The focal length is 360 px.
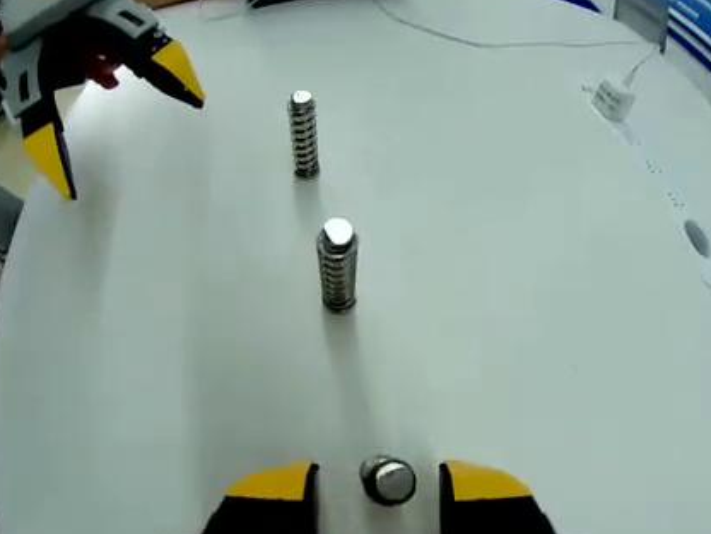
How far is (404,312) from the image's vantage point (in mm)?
177

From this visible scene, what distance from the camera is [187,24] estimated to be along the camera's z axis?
1.273 ft

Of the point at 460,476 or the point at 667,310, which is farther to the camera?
the point at 667,310

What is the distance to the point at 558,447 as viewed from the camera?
14.1 cm

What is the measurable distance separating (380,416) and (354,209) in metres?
0.116

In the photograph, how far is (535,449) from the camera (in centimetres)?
14.1

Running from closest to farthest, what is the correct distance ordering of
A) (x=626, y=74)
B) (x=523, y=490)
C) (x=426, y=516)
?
(x=523, y=490)
(x=426, y=516)
(x=626, y=74)

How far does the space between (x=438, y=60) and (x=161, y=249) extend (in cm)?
30.3

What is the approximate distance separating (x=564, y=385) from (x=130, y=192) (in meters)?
0.299

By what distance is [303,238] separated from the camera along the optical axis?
19.8 cm

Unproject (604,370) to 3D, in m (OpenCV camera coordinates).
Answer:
(0.139, 0.056, 0.161)

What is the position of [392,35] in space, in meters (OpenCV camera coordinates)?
(0.036, -0.262, 0.343)

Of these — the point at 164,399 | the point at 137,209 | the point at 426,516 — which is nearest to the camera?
the point at 426,516

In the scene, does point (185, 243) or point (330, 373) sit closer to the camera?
point (330, 373)

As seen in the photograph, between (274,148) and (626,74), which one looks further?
(626,74)

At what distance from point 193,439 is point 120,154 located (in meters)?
0.230

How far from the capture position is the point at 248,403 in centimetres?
15.2

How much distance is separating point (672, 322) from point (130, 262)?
36.0 centimetres

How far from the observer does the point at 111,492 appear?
122 millimetres

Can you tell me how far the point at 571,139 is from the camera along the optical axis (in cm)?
26.3

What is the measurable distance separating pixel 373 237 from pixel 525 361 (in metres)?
0.106

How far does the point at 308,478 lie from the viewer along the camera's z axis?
0.092m

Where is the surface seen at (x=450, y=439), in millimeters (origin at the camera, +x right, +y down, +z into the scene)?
(42, 77, 145)
